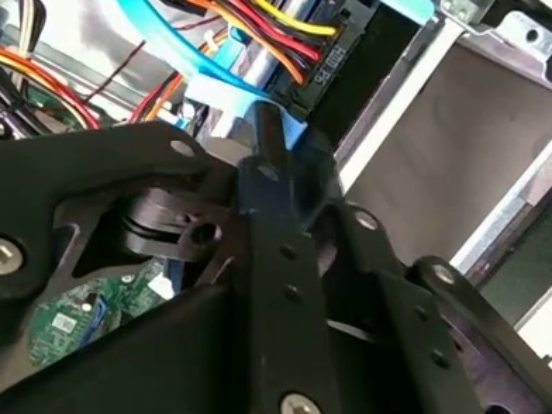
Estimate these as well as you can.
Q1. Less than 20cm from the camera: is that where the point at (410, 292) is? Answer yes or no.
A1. Yes

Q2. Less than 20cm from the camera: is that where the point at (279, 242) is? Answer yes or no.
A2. Yes

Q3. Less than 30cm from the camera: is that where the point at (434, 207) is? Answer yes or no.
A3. Yes

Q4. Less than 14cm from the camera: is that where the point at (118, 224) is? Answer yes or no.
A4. Yes

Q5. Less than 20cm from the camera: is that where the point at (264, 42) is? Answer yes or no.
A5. Yes

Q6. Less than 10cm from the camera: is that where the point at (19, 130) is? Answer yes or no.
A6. No

